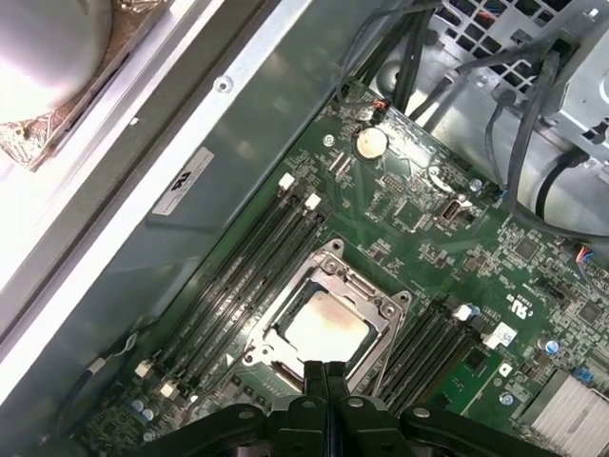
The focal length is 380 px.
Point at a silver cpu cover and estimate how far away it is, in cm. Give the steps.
Pixel: (330, 316)
Opposite edges: (286, 380), (365, 279)
Size in pixels = √((365 − 286)² + (380 − 279)²) = 128 px
Physical size ≈ 8.2 cm
Depth = focal length × physical size ÷ size in pixels = 380 × 8.2 ÷ 128 = 24.3 cm
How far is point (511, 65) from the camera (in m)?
0.24
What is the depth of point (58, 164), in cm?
27.8
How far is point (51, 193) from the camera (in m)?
0.28
